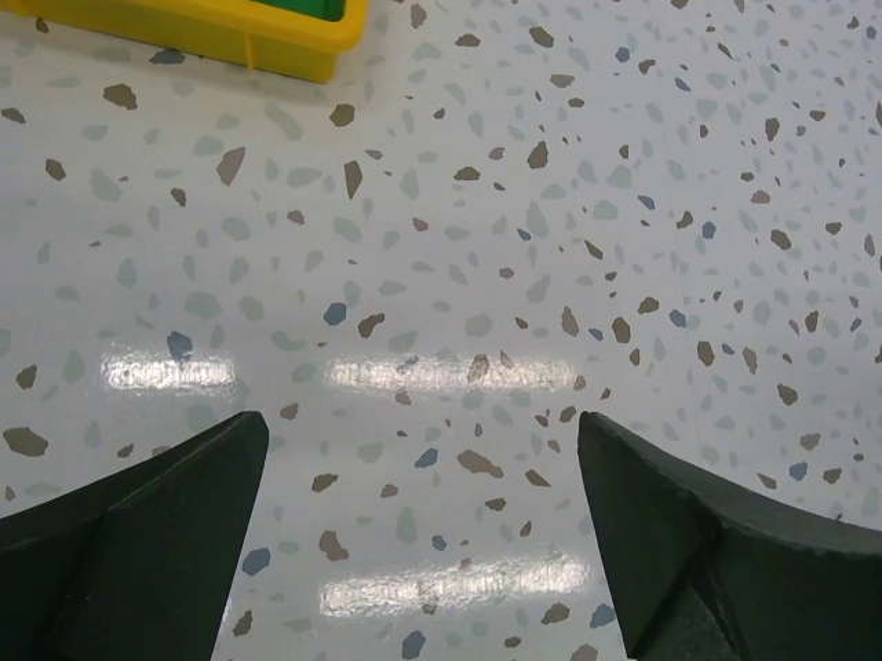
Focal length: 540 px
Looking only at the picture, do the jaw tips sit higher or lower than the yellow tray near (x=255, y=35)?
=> lower
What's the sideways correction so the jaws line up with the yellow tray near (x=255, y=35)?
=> left: 0.102 metres
